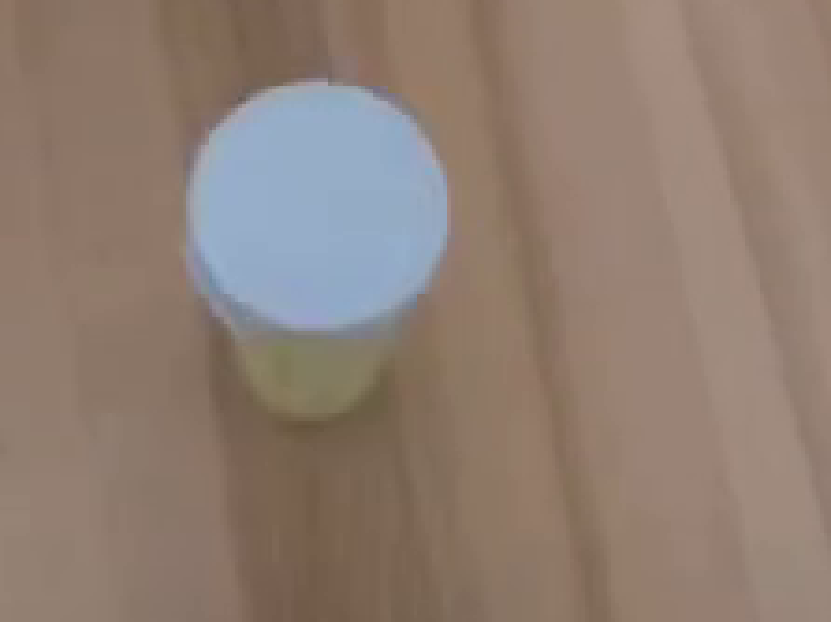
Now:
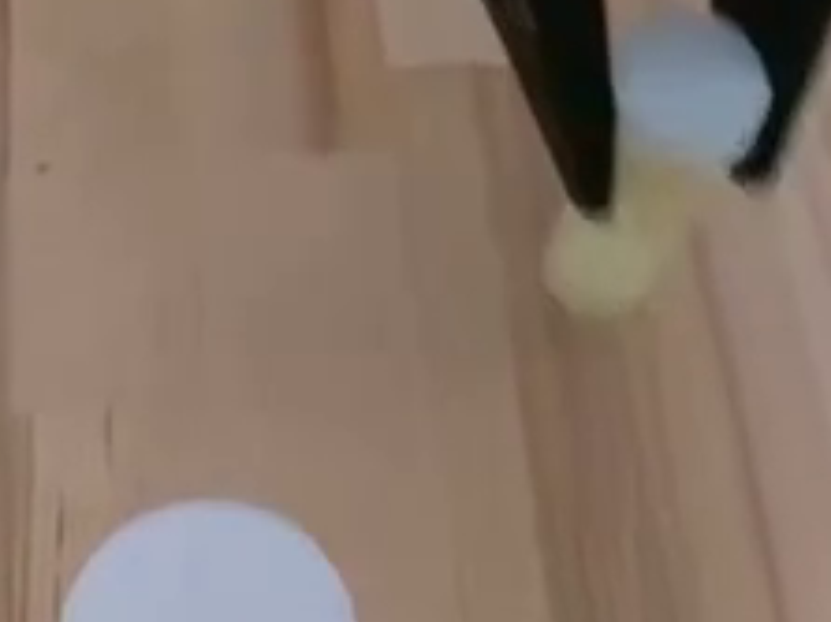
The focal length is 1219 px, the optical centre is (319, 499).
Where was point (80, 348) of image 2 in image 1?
out of view
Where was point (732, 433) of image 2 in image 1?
[549, 402]
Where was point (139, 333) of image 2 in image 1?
out of view
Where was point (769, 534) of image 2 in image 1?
[604, 560]
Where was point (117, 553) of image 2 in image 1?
out of view
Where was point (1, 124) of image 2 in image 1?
out of view
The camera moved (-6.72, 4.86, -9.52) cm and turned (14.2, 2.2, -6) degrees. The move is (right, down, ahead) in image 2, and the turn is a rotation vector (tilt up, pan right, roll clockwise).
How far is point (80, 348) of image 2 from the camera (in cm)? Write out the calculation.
Same point in image 1: out of view, so can't triangulate
Depth by eye ≈ 26.8 cm
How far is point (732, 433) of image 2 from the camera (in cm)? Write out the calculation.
Same point in image 1: (549, 402)
Lens distortion: small
With the camera's turn undone = (549, 402) rotated by (-14.2, -2.2, 6) degrees = (496, 728)
Disparity in y = 728 - 433 = 295 px
Pixels from centre = 728 - 499 = 229 px
Depth = (focal length × move down - pixels from centre × move ahead) / disparity = (1219 × 4.86 - 229 × (-9.52)) / 295 = (5924.34 - (-2180.08)) / 295 = 8104.42 / 295 = 27.5 cm
